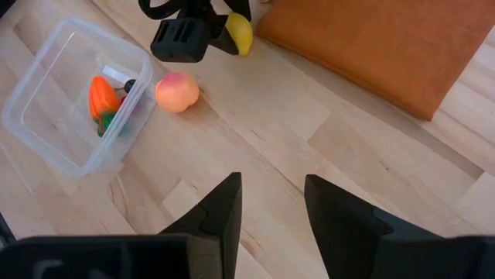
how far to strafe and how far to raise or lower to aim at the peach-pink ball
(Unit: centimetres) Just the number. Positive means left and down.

9.4, -0.6

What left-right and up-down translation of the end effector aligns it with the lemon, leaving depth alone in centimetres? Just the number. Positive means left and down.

1.9, -7.3

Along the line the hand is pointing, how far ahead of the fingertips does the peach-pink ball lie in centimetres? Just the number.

20.7

